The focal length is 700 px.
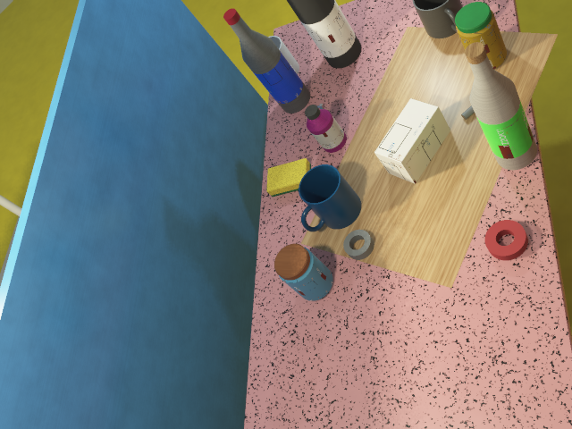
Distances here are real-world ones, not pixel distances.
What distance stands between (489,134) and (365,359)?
0.455m

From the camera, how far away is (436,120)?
1358 millimetres

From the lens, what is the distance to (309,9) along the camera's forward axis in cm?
148.6

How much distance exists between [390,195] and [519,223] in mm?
275

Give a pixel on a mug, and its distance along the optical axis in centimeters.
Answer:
(335, 206), 135.8 centimeters

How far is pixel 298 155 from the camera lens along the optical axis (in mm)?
1573

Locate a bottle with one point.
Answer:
(500, 112)

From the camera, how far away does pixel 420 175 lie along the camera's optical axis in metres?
1.388

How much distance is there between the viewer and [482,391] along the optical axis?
1.135m

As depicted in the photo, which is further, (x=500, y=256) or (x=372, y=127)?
(x=372, y=127)

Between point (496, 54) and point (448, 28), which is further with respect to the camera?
point (448, 28)

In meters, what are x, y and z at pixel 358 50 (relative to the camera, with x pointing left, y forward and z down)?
(-0.169, 1.625, -0.381)

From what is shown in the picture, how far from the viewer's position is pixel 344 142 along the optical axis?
1521mm

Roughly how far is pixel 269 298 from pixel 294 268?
16.3 cm

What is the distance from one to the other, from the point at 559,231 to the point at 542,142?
309mm

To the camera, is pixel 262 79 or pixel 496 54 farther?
pixel 262 79

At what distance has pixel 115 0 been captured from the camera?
1.517m

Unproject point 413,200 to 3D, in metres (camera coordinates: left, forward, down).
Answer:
(-0.250, 1.371, -0.027)

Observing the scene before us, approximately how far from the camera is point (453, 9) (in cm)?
147.8
